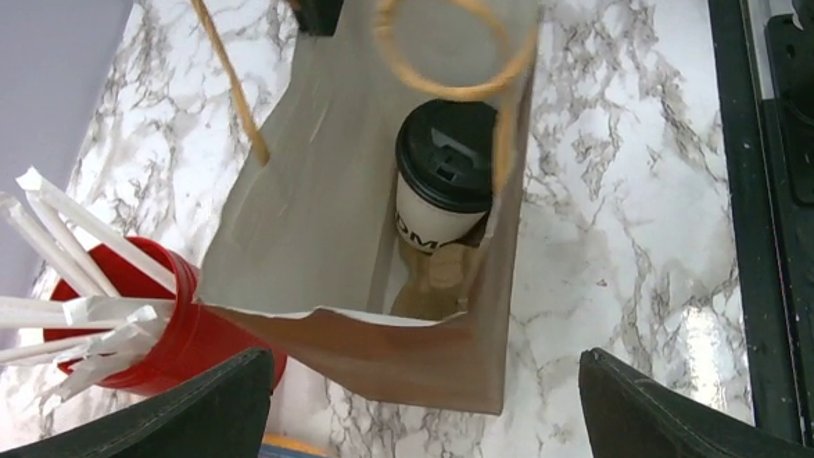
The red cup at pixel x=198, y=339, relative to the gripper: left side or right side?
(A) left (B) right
A
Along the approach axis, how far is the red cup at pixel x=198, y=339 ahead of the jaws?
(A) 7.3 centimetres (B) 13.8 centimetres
B
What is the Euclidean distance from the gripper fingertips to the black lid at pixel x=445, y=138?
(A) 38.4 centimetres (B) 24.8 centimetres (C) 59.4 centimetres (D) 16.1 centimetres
B
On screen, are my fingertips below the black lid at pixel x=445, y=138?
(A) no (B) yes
B
